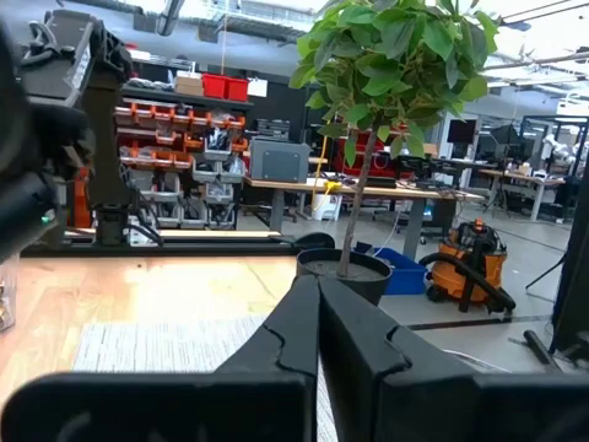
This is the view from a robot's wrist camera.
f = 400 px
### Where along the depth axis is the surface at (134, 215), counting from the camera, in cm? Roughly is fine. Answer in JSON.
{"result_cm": 75}

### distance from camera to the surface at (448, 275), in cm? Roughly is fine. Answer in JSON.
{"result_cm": 263}

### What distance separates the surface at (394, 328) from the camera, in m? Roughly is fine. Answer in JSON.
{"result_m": 0.07}

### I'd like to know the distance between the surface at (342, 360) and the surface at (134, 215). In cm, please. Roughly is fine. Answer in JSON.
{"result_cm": 74}

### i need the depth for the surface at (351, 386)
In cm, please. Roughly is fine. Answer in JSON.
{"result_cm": 7}

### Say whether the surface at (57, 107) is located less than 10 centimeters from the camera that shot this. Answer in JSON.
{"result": false}

